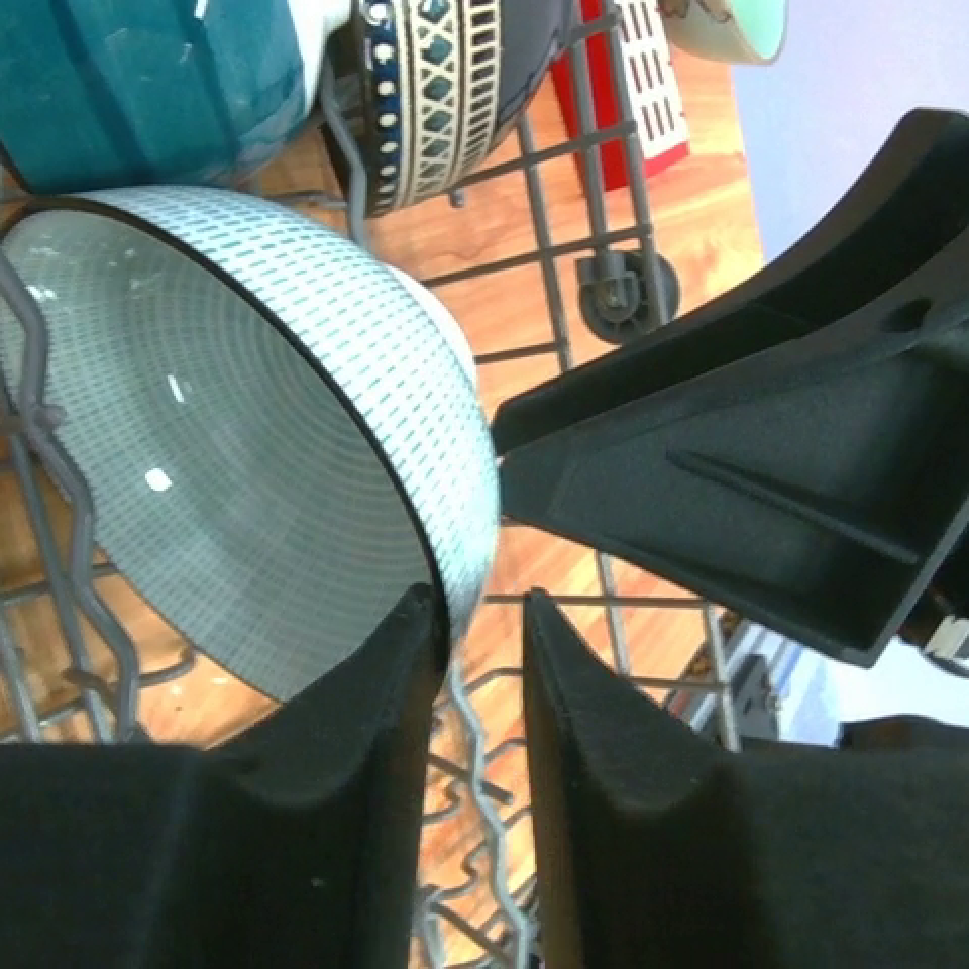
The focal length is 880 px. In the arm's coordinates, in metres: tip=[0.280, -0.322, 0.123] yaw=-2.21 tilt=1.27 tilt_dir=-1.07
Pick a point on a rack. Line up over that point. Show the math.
Rack: pixel (473, 929)
Where the gripper would land: (175, 608)
Offset right in the image ≈ 0.143 m
Offset up in the image ≈ -0.105 m
Image right, in the arm's axes = (cos(yaw), sin(yaw)) = (cos(-2.21), sin(-2.21)) = (-0.597, -0.803)
Image up, in the arm's axes = (-sin(yaw), cos(yaw)) = (0.803, -0.597)
Move = offset right × image right + offset up × image up = 0.143 × (-0.597, -0.803) + (-0.105) × (0.803, -0.597) = (-0.170, -0.052) m
New position = tip + move = (0.280, -0.322) + (-0.170, -0.052) = (0.110, -0.374) m
Length of the move = √((-0.170)² + (-0.052)²) = 0.178 m
Lined up before the move (within 0.02 m)? 0.178 ≥ 0.02, so no
